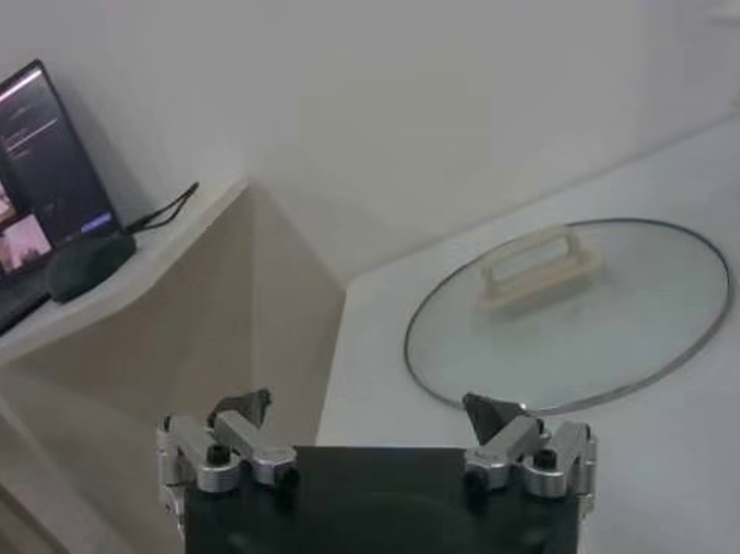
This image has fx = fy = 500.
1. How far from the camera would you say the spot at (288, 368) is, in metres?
0.819 metres
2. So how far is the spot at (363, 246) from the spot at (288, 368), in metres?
0.256 metres
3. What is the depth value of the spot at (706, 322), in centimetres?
35.7 centimetres
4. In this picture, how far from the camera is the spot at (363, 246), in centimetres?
71.2 centimetres
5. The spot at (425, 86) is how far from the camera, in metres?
0.611 metres
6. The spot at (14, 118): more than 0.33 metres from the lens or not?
yes
